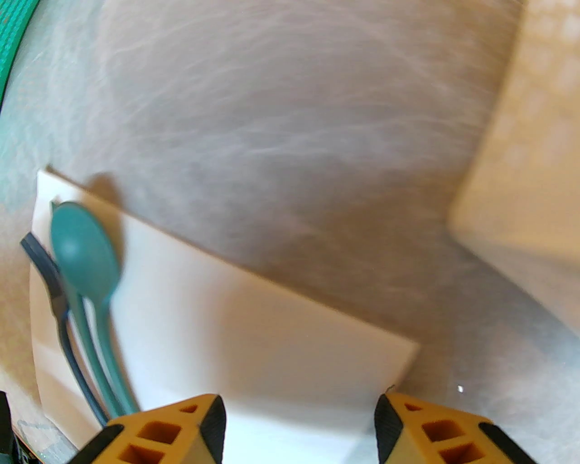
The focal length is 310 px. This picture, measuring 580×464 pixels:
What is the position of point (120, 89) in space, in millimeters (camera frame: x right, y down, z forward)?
(-78, -72, 105)

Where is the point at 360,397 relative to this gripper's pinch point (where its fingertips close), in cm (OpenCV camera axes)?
(2.1, 0.2, 0.3)

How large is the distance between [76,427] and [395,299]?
0.222 m

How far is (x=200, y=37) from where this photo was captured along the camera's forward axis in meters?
0.094

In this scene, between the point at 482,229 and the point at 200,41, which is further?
the point at 200,41

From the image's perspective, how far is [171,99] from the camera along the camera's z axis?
99 millimetres

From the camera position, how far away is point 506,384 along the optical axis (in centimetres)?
8.1

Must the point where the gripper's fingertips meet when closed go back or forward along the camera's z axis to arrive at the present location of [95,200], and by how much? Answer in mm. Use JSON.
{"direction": "forward", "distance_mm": 21}

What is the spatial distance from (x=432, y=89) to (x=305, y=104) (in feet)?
0.137

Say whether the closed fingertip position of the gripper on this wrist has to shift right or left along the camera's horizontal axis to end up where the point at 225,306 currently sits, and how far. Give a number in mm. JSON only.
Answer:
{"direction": "left", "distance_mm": 25}

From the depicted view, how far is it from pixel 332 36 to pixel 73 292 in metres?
0.152

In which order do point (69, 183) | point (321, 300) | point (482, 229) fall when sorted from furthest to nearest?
point (69, 183), point (321, 300), point (482, 229)

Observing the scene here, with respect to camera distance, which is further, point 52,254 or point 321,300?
point 52,254

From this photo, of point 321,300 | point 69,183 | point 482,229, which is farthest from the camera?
point 69,183

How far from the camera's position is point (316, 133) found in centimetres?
8.9

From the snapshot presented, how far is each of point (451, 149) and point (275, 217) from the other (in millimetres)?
59

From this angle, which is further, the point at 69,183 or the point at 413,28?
the point at 69,183

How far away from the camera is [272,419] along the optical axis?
10.1cm

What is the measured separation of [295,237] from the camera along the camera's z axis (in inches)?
3.67

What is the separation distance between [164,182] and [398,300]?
9.0cm

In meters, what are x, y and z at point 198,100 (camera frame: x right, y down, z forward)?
(-0.035, -0.054, 0.096)

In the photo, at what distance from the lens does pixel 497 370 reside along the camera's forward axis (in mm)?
81

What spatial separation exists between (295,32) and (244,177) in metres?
0.057

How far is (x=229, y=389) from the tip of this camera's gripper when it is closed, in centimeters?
3.0

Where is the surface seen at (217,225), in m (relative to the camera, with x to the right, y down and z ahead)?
(-0.025, -0.007, 0.099)

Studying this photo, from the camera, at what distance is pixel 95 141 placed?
0.110 m

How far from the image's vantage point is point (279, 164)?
3.63 inches
